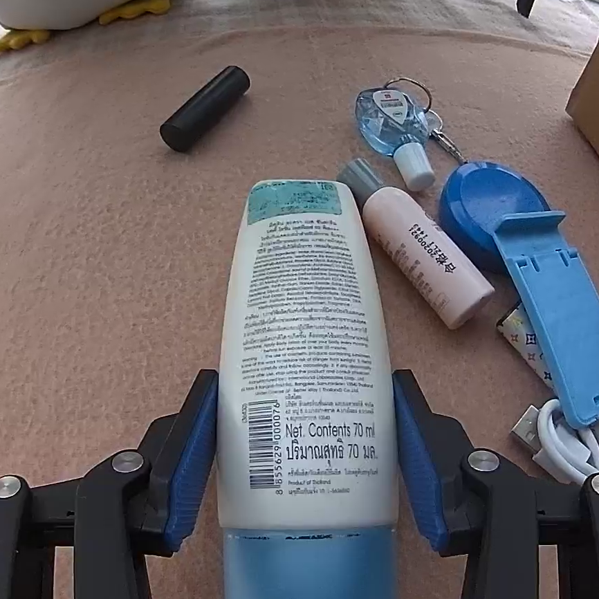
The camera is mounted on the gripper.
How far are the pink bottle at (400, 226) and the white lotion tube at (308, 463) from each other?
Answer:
about 3.3 inches
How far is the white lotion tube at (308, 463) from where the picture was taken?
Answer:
about 3.4 inches
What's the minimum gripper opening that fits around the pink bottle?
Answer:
about 0.7 inches
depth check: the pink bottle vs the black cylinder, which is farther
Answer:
the black cylinder
